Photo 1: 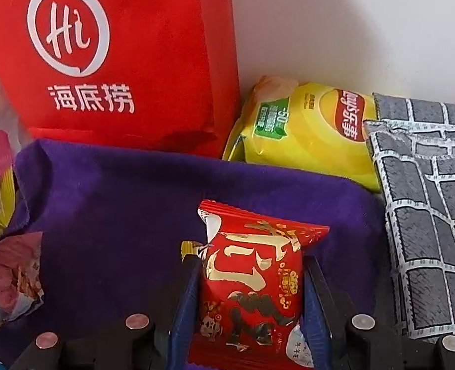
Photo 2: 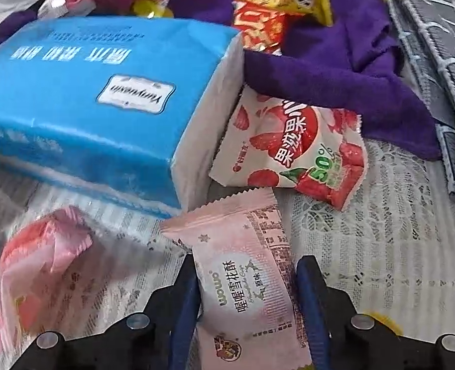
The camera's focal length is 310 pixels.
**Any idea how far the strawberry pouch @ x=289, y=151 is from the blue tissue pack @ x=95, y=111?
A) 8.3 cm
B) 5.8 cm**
A)

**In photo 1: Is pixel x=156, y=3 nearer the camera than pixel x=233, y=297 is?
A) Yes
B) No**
B)

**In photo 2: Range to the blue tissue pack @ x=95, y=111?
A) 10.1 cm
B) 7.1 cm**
A)

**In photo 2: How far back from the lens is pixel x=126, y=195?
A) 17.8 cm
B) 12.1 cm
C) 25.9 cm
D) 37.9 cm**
B)

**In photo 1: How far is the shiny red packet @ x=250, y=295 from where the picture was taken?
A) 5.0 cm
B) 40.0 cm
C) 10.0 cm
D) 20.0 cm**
C)

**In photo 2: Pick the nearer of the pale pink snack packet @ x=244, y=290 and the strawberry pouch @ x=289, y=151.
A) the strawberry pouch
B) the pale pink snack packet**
B)

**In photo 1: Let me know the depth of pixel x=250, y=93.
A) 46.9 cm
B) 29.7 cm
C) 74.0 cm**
B)

